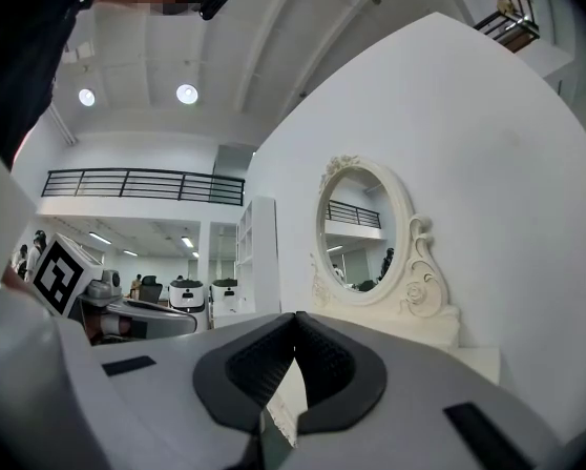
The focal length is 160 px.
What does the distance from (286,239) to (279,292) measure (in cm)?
51.6

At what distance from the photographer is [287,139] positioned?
1530 mm

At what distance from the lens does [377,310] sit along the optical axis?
50.7 centimetres

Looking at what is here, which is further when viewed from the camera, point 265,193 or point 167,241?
point 167,241

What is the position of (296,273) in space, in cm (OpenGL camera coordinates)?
(2.7, -28.9, -116.2)

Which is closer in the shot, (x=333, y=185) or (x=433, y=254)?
(x=433, y=254)

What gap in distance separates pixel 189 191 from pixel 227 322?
3.731 metres

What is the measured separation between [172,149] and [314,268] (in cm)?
573.3

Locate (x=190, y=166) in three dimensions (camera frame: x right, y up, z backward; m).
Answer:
(-3.056, 2.028, -4.063)

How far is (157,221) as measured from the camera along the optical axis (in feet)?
10.291

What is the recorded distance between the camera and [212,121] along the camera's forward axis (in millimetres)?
4183

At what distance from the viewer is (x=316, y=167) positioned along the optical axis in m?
0.993

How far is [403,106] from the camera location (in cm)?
43.9

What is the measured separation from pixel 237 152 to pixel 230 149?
0.926ft

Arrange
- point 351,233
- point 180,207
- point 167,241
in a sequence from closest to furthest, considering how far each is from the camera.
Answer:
point 351,233 < point 180,207 < point 167,241

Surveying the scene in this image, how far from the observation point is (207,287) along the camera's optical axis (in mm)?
3002

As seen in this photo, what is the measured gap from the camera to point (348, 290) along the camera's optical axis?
2.141 ft
